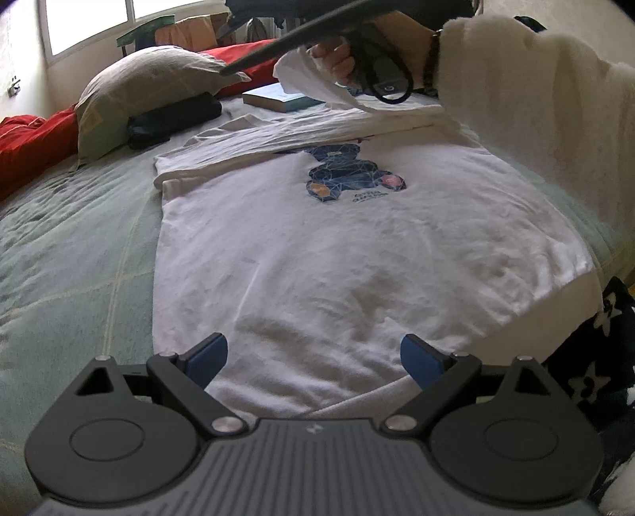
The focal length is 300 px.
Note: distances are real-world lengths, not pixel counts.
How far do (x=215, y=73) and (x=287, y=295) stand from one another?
0.64 meters

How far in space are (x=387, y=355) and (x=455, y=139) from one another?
35.0cm

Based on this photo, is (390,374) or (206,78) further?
(206,78)

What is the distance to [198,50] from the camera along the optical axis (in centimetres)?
131.1

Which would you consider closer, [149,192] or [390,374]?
[390,374]

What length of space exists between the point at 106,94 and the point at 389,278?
0.76m

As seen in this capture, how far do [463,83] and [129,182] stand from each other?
430mm

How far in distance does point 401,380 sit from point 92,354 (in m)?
0.21

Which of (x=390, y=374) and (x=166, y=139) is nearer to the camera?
(x=390, y=374)

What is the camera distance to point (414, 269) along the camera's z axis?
202mm

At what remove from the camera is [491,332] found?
16.5 cm

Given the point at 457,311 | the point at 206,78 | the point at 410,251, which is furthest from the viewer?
the point at 206,78

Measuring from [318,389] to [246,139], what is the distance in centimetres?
36.1

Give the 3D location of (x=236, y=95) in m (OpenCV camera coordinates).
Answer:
(-0.207, -0.458, 0.674)

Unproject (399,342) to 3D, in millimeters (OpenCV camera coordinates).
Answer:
(50, 45, 167)

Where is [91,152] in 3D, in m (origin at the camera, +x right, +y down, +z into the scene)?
(-0.498, -0.257, 0.482)

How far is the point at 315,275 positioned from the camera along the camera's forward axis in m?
0.20

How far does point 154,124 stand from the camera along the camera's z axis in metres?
0.49

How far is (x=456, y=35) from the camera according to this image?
158 millimetres

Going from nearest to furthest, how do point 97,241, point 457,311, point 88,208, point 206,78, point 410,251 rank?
1. point 457,311
2. point 410,251
3. point 97,241
4. point 88,208
5. point 206,78

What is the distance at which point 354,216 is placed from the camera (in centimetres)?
24.8

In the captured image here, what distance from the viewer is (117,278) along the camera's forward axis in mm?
214

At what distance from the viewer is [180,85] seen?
533 mm
